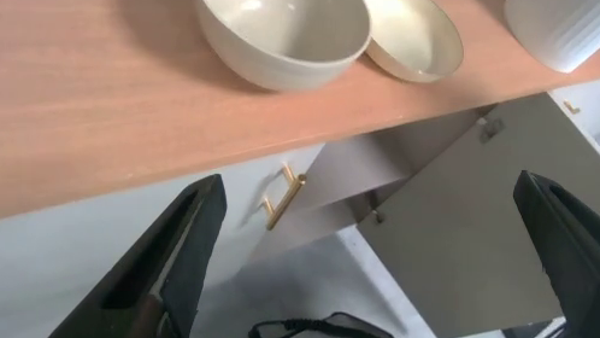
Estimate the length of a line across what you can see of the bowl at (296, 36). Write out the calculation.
True size: about 13.8 cm
Edges: (205, 36), (369, 36)
Size in pixels = 369 - 205 = 164 px
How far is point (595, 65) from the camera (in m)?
0.67
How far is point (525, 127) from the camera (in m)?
0.66
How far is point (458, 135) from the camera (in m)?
0.79
